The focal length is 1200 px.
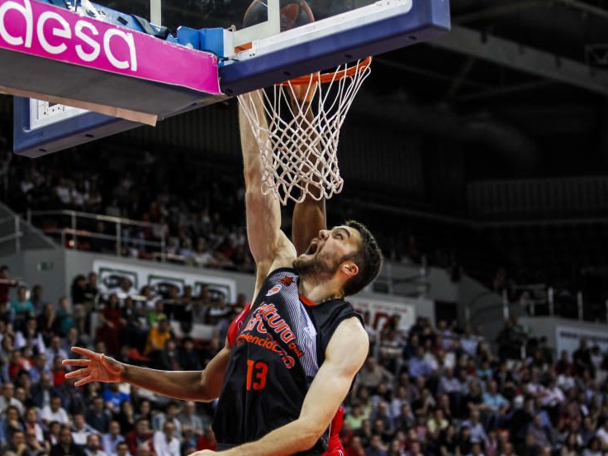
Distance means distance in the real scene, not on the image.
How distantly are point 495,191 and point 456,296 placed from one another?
17.4 feet

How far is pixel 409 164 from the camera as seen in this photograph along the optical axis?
30120 mm

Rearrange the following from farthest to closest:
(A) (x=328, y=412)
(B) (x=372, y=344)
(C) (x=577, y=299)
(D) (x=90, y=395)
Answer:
(C) (x=577, y=299) → (B) (x=372, y=344) → (D) (x=90, y=395) → (A) (x=328, y=412)

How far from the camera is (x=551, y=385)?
1998 centimetres

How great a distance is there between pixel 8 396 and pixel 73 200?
787 centimetres

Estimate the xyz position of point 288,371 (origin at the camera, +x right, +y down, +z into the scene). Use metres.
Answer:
(-0.06, 0.52, 4.35)

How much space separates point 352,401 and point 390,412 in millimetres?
585

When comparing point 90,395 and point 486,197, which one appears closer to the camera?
point 90,395

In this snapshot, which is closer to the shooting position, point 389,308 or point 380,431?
point 380,431

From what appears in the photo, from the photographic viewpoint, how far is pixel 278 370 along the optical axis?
4.35 m

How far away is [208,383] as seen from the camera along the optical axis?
5.03 m

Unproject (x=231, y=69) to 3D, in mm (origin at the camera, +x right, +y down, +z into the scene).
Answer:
(-286, -625, 4739)

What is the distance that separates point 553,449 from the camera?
1785 centimetres

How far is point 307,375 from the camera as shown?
172 inches

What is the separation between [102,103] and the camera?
462cm

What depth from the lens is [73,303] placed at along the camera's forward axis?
1658cm

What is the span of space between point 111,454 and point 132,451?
1.35 feet

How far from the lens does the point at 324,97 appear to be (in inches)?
221

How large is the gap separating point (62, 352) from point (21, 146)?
9309 millimetres

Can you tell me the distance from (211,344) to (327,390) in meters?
12.8

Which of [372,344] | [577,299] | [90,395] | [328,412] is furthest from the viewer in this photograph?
[577,299]

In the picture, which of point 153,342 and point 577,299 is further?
point 577,299

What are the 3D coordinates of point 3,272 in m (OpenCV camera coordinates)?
(-4.03, 0.59, 16.07)
